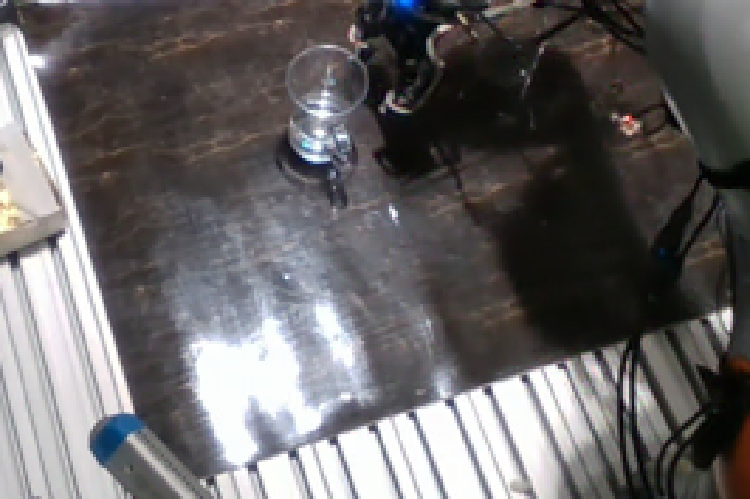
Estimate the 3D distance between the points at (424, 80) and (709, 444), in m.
0.534
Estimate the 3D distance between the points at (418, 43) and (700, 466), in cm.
56.5
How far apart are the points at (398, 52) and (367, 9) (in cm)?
8.0
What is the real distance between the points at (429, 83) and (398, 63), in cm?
4.2
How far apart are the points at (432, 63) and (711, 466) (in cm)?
54.5
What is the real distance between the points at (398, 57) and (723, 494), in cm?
61.0
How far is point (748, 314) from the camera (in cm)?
97.1
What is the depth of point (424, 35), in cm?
137.3
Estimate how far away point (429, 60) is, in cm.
136.3
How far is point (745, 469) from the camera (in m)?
0.963
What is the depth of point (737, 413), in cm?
97.3
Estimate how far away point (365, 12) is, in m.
1.451
